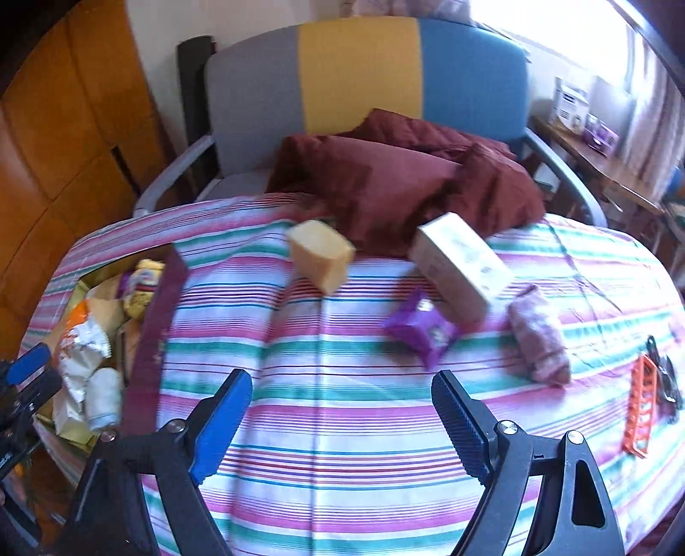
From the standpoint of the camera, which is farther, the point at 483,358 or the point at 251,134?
the point at 251,134

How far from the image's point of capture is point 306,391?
0.220 metres

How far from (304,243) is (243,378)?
0.164m

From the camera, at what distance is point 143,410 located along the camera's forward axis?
0.621ft

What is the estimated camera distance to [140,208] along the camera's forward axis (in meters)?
0.556

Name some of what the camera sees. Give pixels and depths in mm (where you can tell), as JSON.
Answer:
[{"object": "yellow sponge block", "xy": [321, 257], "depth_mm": 234}, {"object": "cluttered side table", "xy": [600, 150]}, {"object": "pink pouch", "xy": [540, 338], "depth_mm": 193}, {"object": "maroon jacket", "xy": [403, 180], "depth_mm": 287}, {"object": "cream box", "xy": [460, 263], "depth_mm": 225}, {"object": "purple packet", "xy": [422, 334], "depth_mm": 217}]

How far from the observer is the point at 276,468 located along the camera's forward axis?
18.2cm

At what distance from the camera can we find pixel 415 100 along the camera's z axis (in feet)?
2.026

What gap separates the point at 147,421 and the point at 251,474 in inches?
4.81

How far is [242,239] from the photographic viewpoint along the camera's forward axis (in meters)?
0.347

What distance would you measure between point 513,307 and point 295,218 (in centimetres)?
30.6

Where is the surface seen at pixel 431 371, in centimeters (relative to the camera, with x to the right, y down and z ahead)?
(8.2, 6.5, 22.4)

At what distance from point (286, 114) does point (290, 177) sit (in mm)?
518

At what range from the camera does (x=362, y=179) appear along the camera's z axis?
28.9 cm

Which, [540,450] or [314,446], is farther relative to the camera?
[314,446]

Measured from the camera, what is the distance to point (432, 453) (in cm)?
18.2

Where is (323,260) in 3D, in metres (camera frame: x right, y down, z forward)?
(-0.016, -0.035, 0.235)
